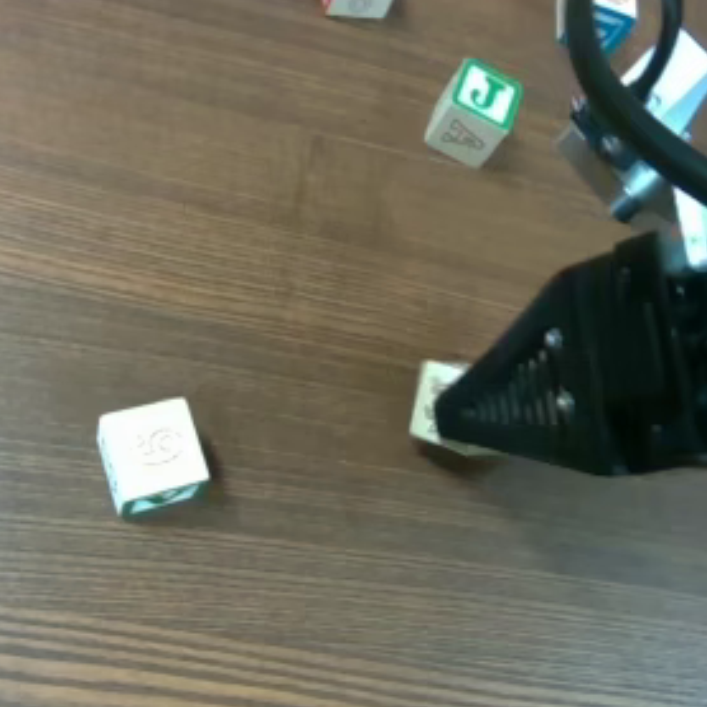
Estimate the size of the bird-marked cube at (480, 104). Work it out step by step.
True span ≈ 4.0 cm
Opposite edges: (455, 156), (497, 72)
Span in the image = √((497 − 455)² + (156 − 72)²) = 94 px
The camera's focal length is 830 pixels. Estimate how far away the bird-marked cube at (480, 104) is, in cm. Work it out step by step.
Distance = focal length × true span ÷ span in the image = 830 × 4.0 ÷ 94 = 35.3 cm
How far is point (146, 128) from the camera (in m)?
0.342
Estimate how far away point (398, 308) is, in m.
0.355
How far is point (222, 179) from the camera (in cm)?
34.7
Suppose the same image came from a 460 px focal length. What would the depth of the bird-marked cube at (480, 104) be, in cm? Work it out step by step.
Distance = focal length × true span ÷ span in the image = 460 × 4.0 ÷ 94 = 19.6 cm
